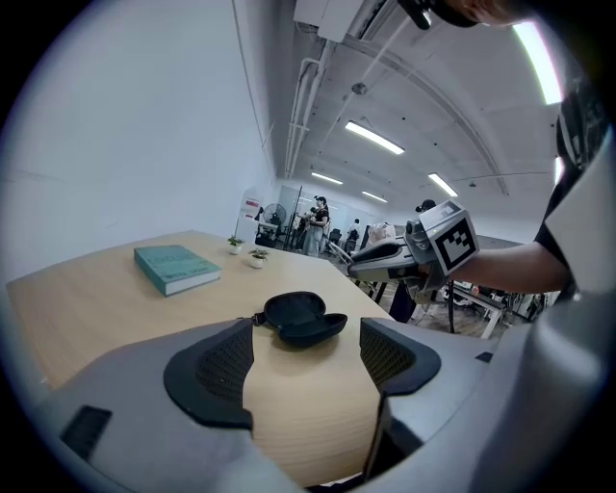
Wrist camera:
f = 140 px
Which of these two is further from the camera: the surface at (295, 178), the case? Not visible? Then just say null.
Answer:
surface at (295, 178)
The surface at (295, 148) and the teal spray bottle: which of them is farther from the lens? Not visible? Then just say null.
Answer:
null
